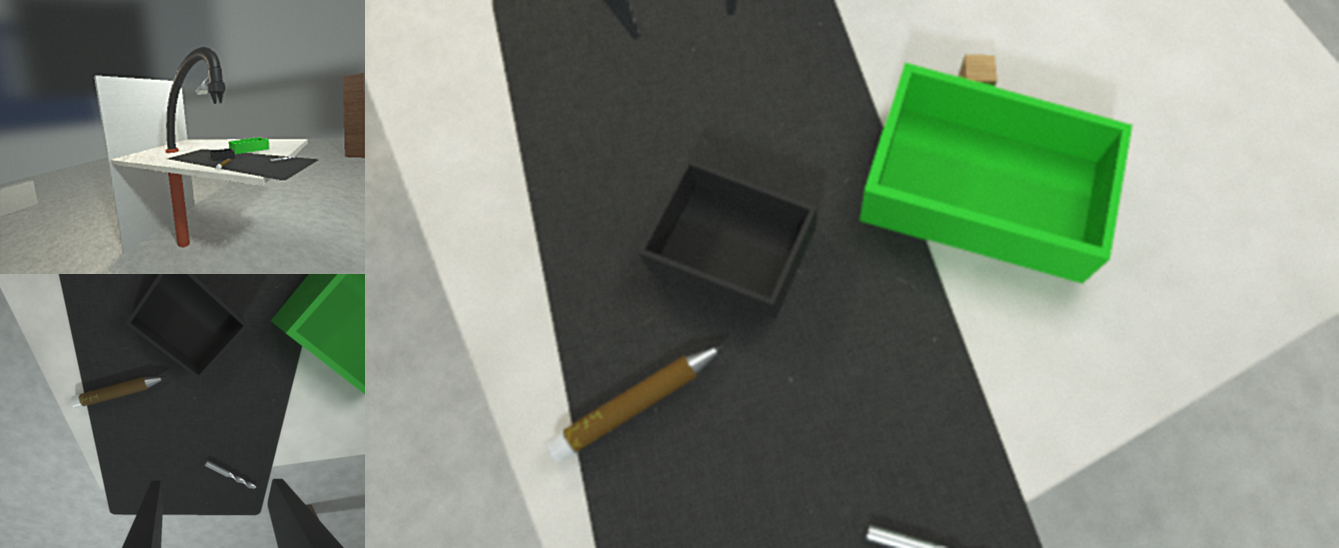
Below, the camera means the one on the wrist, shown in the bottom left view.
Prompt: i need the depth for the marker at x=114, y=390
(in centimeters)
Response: 35.3 cm

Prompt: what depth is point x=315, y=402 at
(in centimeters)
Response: 38.6 cm

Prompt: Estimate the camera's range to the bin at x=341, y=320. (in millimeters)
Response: 322 mm

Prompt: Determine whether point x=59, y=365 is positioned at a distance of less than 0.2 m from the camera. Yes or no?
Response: no

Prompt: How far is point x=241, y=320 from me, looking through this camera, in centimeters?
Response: 28.6 cm

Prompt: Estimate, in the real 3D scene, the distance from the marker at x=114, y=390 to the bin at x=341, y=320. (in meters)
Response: 0.293 m

